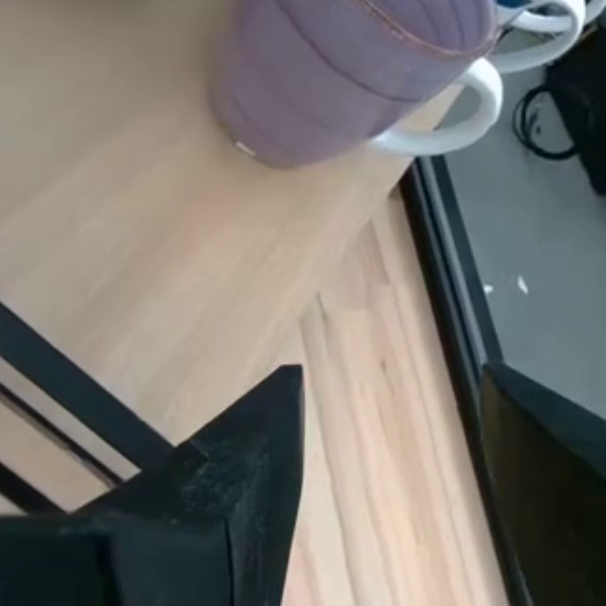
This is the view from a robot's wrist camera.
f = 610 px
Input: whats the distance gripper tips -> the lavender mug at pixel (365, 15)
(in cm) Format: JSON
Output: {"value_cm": 13.1}
